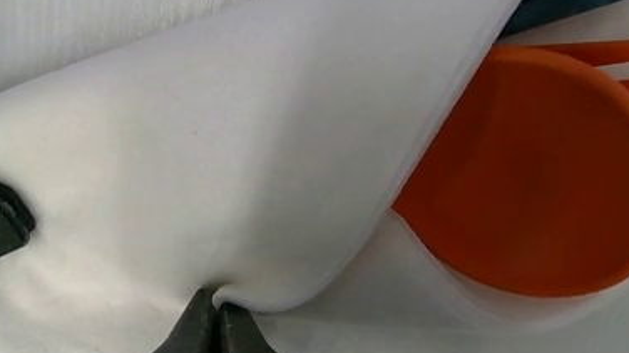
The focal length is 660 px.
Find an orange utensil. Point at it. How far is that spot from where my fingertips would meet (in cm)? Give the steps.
Where the fingertips would meet: pixel (214, 309), depth ~ 14.9 cm
Orange utensil: pixel (542, 193), depth ~ 10.1 cm
Ahead = object depth - fingertip depth = 10.1 - 14.9 = -4.8 cm
Right of the fingertips ~ 5.2 cm
Down from the fingertips ~ -2.4 cm
Total distance = sqrt(ahead**2 + right**2 + down**2) = sqrt((-4.8)**2 + 5.2**2 + (-2.4)**2) = 7.5 cm
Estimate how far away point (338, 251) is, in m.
0.119
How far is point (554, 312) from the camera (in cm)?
11.6
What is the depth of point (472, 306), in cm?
11.4
